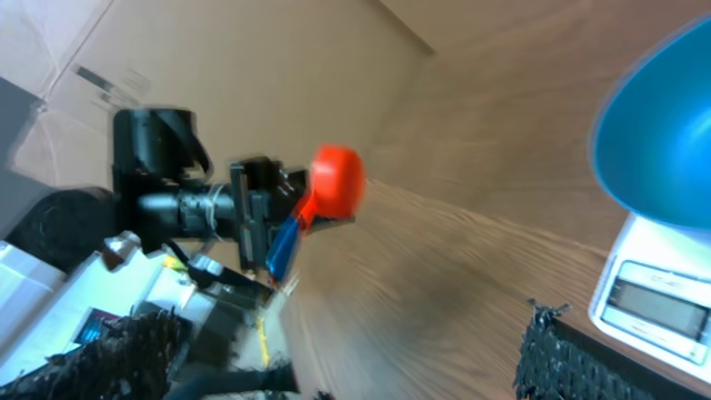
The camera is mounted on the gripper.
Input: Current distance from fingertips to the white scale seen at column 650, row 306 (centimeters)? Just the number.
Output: 28.4
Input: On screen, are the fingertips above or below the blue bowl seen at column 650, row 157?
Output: below
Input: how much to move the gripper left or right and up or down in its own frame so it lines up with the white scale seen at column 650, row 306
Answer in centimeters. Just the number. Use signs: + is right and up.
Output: [22.1, -11.2]
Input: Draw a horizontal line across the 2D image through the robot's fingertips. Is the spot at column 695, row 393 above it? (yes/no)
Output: no
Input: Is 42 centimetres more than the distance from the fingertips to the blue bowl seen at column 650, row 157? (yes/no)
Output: yes
